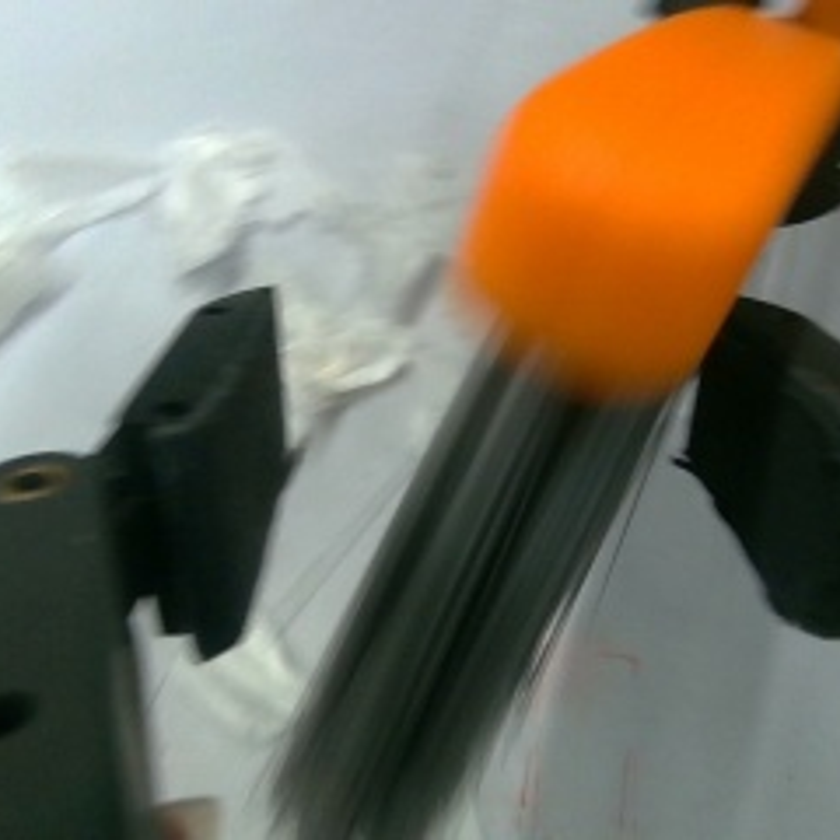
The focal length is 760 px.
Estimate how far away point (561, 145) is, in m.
0.078
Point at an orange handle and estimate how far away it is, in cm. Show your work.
Position in the image: (659, 148)
Edges: (520, 107), (760, 246)
Apparent size = √((760 - 520)² + (246 - 107)²) = 277 px
Actual size ≈ 2.9 cm
Distance from the camera = focal length · actual size / apparent size = 760 · 2.9 / 277 = 8.0 cm
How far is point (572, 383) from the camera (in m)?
0.079
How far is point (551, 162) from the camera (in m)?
0.077
